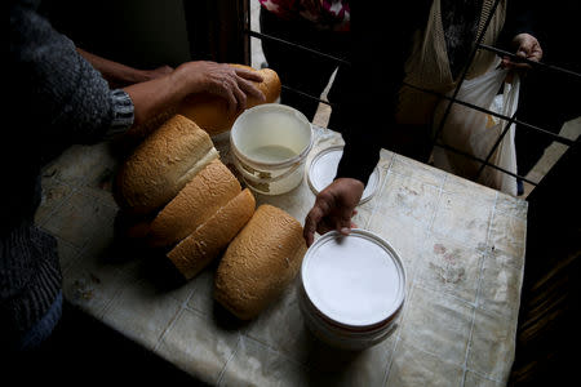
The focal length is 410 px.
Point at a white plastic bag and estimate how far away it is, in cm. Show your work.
Position in the image: (480, 130)
Edge pixels: (478, 181), (484, 74)
Span in pixels = sqrt((484 - 478)^2 + (181 - 74)^2) = 107 px
Actual span ≈ 30.5 cm
Depth = focal length * actual span / span in pixels = 410 * 30.5 / 107 = 116.9 cm
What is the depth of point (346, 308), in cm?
68.4
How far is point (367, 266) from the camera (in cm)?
73.2
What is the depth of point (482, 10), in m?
0.900
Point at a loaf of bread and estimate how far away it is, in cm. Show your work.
Position in the image: (260, 262)
Edge pixels: (230, 311), (288, 214)
Span in pixels = sqrt((288 - 230)^2 + (311 - 214)^2) = 113 px
Actual span ≈ 20.3 cm
Depth = focal length * actual span / span in pixels = 410 * 20.3 / 113 = 73.7 cm
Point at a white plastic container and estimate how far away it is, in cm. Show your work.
Position in the image: (351, 289)
Edge pixels: (351, 231), (353, 348)
Span in pixels = sqrt((353 - 351)^2 + (348 - 231)^2) = 117 px
Actual span ≈ 20.0 cm
Depth = focal length * actual span / span in pixels = 410 * 20.0 / 117 = 70.1 cm
